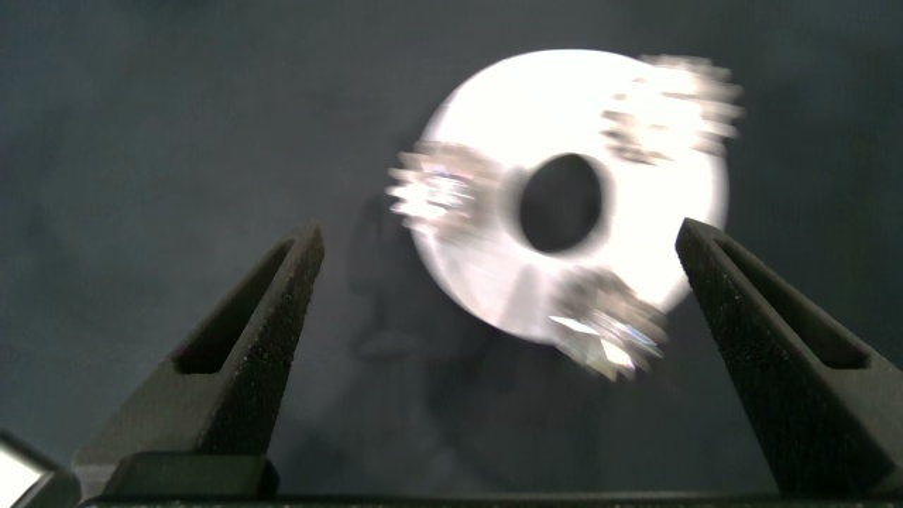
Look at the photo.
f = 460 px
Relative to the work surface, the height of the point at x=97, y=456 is 173 millimeters.
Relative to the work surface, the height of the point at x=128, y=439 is 170 millimeters.
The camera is 226 millimeters above the work surface.
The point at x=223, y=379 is 159 millimeters above the work surface.
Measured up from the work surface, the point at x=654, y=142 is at 36 millimeters.
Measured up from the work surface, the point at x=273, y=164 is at 0 millimeters.
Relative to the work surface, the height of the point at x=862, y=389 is 157 millimeters.
